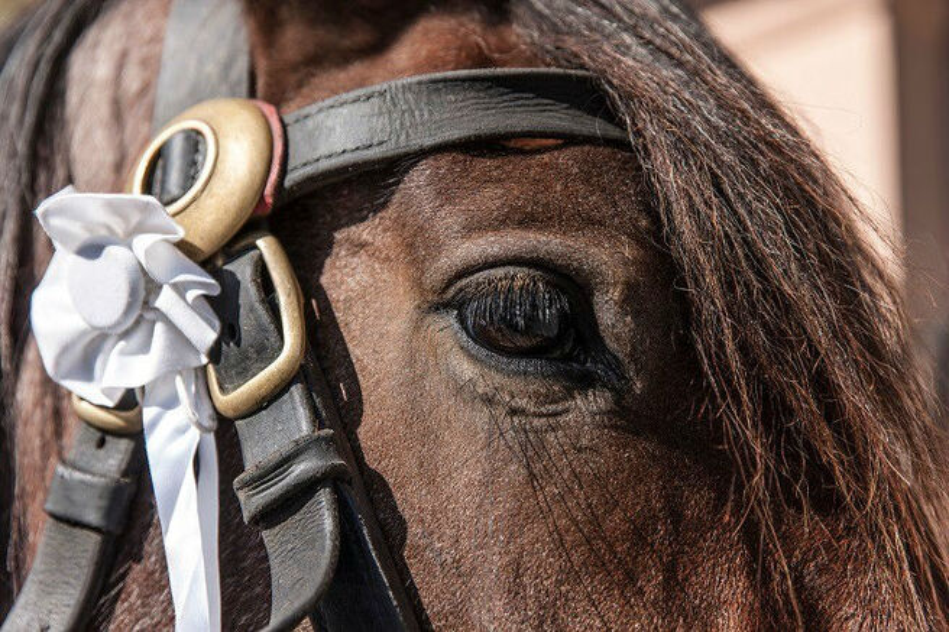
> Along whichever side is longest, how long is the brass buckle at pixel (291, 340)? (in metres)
I'd say 0.052 metres.
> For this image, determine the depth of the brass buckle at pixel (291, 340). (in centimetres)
Maybe 50.8 centimetres.
